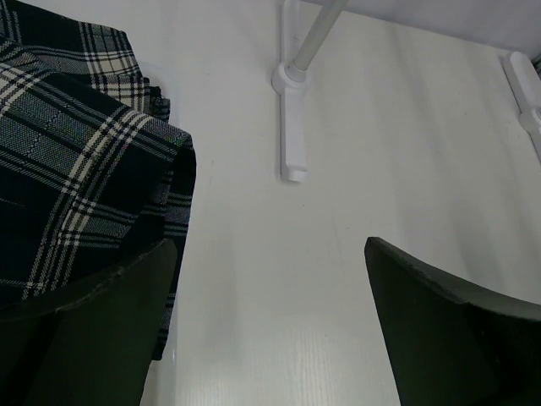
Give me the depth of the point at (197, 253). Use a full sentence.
The point at (197, 253) appears at a camera distance of 37.7 centimetres.
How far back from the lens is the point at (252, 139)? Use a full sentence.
Looking through the camera, the point at (252, 139) is about 46.7 centimetres away.
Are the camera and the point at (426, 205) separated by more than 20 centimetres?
yes
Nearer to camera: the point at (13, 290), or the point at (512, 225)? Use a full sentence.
Between the point at (13, 290) and the point at (512, 225), the one that comes first in depth is the point at (13, 290).
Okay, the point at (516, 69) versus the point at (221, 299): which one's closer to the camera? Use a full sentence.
Looking at the point at (516, 69) and the point at (221, 299), the camera sits closer to the point at (221, 299).
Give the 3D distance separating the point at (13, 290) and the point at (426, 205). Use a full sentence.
The 3D distance between the point at (13, 290) and the point at (426, 205) comes to 51.0 centimetres.
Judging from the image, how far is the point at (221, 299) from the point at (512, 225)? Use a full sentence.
The distance separating the point at (221, 299) and the point at (512, 225) is roughly 50.5 centimetres.
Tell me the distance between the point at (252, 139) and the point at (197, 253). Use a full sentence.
The point at (197, 253) lies at a distance from the point at (252, 139) of about 18.3 centimetres.
